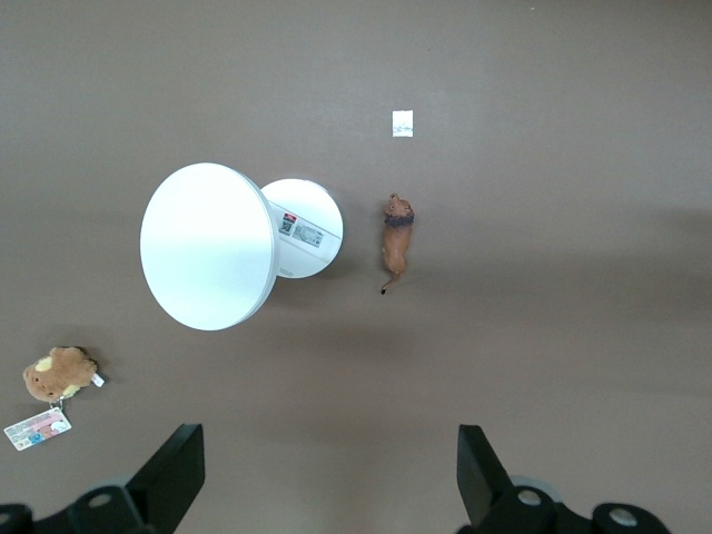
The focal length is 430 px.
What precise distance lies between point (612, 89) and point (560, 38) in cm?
8.8

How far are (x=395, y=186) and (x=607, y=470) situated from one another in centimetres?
50.7

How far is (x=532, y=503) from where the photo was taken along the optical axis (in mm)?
101

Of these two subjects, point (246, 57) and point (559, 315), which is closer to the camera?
point (246, 57)

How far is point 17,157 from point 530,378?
2.326ft

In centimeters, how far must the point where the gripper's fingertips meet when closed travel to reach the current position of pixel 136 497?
7.1

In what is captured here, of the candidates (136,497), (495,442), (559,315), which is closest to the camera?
(136,497)

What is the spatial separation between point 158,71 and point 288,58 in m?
0.153

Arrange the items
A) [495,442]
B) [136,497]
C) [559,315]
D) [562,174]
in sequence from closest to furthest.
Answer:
[136,497], [562,174], [559,315], [495,442]

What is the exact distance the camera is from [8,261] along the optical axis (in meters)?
0.543

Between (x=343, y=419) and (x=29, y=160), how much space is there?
513 mm

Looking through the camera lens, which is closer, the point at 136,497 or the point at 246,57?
the point at 136,497

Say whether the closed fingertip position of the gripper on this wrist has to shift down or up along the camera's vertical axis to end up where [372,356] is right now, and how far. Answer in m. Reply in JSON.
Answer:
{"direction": "down", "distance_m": 0.050}

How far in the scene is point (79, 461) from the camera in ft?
1.977

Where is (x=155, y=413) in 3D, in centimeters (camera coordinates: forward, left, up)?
(58.9, 28.1, -19.4)

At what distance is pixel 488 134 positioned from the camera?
0.518 meters

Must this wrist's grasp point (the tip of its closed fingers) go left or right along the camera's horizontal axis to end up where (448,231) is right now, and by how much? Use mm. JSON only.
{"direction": "right", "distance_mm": 123}

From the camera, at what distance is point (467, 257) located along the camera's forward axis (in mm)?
549

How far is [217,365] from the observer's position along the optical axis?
57.5cm

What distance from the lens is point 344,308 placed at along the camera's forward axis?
561 millimetres

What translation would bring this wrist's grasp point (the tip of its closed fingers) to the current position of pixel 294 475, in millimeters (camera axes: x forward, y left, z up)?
(446, 83, -228)

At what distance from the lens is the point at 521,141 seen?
0.520m

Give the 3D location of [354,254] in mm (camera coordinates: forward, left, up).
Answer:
(546, 7, 22)

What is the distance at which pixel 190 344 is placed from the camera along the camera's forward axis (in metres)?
0.569

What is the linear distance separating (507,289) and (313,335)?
0.260 metres

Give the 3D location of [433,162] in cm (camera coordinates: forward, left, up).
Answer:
(52.4, -9.0, 13.2)

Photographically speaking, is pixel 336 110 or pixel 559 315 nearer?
pixel 336 110
